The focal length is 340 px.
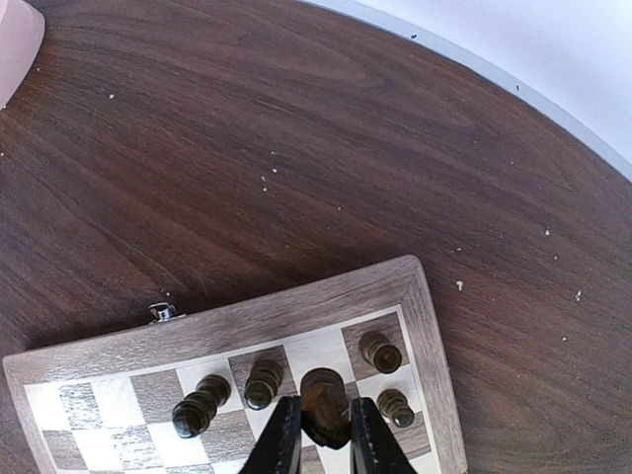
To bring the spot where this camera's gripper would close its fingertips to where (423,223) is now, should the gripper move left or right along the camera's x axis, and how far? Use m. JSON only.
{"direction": "right", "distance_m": 0.062}

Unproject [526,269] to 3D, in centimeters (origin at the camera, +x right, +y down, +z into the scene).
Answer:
(14.5, 2.4, 20.4)

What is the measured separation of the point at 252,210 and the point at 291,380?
100 millimetres

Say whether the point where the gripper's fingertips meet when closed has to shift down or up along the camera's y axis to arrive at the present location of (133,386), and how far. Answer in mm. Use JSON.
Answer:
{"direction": "down", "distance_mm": 31}

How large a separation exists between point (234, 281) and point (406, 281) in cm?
9.8

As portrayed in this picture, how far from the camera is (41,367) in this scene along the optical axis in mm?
151

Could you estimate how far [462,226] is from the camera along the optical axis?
0.20m

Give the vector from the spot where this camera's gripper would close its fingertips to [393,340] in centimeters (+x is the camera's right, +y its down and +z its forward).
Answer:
(3.7, 0.1, 7.6)

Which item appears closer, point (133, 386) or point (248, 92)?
point (133, 386)

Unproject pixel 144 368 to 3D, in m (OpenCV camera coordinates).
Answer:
(-0.097, 0.074, 0.158)

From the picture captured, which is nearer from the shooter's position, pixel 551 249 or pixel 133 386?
pixel 133 386

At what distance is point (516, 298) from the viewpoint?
201 millimetres

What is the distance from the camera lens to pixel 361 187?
0.20m

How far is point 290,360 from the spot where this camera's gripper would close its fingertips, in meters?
0.07

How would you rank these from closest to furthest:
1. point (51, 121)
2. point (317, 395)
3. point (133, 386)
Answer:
point (317, 395)
point (133, 386)
point (51, 121)

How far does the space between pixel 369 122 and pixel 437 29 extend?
4.67 inches

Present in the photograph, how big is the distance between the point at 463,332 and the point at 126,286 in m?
0.22

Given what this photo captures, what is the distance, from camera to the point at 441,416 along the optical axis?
0.16m

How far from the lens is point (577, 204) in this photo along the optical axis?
0.21 metres

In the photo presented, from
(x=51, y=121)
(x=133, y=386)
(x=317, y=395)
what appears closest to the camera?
(x=317, y=395)

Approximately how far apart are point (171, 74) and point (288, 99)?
92mm

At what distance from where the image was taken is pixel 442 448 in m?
0.16

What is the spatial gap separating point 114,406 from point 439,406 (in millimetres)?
188

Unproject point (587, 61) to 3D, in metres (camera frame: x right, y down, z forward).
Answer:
(0.211, -0.137, 0.182)

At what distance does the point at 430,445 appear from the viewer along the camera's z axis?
0.523 feet

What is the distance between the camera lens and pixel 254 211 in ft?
0.65

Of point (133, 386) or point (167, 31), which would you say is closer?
point (133, 386)
